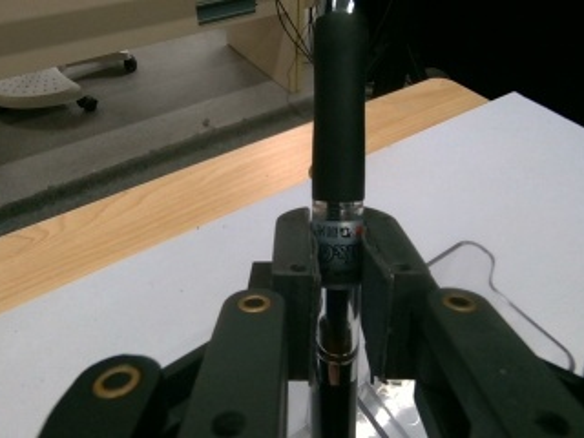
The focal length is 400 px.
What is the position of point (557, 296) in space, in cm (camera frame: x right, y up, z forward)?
(18.4, -5.4, 27.3)

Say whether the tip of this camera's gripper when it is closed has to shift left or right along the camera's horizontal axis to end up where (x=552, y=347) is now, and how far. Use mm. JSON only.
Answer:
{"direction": "right", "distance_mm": 154}

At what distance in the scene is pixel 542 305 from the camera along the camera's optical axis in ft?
0.880

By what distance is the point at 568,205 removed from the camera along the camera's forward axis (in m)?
0.337

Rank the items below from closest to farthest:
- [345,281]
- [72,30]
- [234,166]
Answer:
[345,281] → [234,166] → [72,30]

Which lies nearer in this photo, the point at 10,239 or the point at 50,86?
the point at 10,239

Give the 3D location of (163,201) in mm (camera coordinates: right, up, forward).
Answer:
(-117, 16, 359)

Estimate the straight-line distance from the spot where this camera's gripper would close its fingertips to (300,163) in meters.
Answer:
0.295

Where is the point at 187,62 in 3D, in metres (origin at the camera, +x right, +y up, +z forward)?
(-0.482, 0.716, 1.811)

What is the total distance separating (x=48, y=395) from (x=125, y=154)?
49.49 inches

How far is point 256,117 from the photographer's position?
59.94 inches

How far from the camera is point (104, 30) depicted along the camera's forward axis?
1153mm

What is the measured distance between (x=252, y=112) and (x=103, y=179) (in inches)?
23.90

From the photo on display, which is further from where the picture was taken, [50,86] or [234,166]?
[50,86]

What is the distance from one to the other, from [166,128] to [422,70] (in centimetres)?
92.1

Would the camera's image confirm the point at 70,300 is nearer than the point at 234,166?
Yes

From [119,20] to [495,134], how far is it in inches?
45.49

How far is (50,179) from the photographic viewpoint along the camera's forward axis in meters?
1.262

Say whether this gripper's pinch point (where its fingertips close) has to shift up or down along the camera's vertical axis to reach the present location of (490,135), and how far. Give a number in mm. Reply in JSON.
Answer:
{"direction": "up", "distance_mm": 93}

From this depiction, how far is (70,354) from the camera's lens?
238 millimetres

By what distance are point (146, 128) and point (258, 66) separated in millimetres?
616

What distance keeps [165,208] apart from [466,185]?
269mm

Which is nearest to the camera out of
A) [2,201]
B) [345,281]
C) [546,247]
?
[345,281]

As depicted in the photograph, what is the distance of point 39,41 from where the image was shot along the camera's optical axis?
1075mm

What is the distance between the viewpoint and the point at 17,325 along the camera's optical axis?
250mm

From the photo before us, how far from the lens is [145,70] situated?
1.751 m

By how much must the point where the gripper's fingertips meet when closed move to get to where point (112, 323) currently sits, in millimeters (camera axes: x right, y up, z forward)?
(-125, -60, 139)
